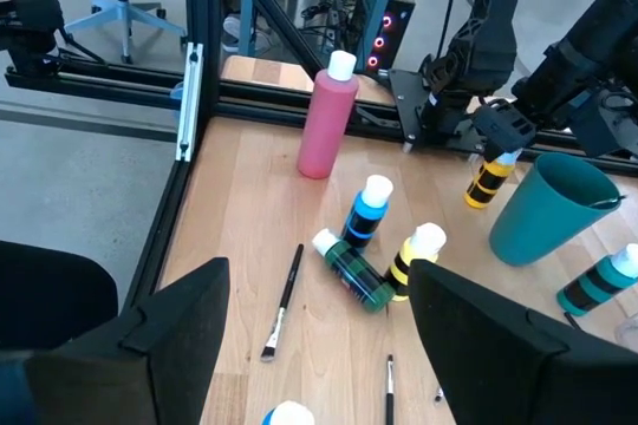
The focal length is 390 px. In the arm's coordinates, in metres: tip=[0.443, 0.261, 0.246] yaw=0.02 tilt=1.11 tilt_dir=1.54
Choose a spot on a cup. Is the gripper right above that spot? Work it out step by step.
Cup: at (544, 213)
Where the gripper would land: below the picture
Gap right in the picture ≈ 0.274 m
Gap up in the picture ≈ 0.206 m
Picture right, in the arm's axes = (cos(yaw), sin(yaw)) = (cos(0.02), sin(0.02)) = (1.000, 0.020)
Picture up, in the arm's axes = (-sin(yaw), cos(yaw)) = (-0.020, 1.000)
Move = gap right × picture right + gap up × picture up = 0.274 × (1.000, 0.020) + 0.206 × (-0.020, 1.000) = (0.270, 0.211) m
New position = tip + move = (0.443, 0.261) + (0.270, 0.211) = (0.713, 0.472) m
Distance to move = √(0.270² + 0.211²) = 0.343 m
Lined up (within 0.02 m)? 0.343 ≥ 0.02, so no
